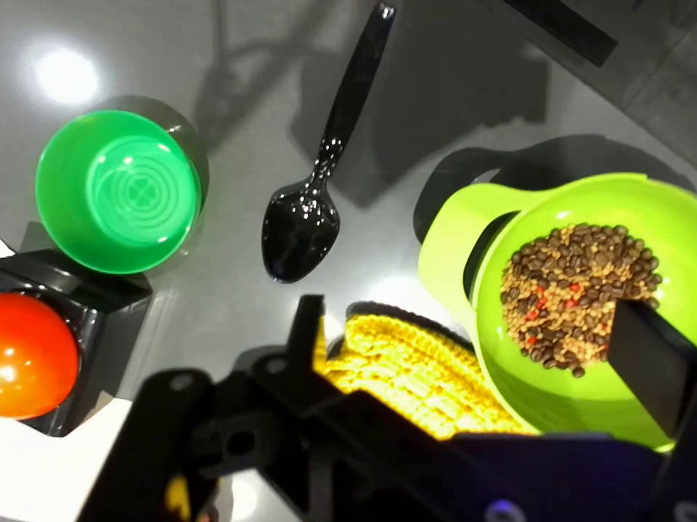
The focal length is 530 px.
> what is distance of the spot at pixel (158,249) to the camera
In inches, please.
Roughly 17.1 inches from the viewpoint.
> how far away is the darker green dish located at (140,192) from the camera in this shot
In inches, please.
About 17.5 inches from the camera.
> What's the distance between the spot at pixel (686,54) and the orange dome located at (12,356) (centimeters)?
It comes to 142.7 centimeters.
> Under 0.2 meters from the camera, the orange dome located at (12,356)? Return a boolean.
false
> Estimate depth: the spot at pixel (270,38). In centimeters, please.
Around 42.2 centimeters.
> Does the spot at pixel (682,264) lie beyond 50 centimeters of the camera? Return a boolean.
false
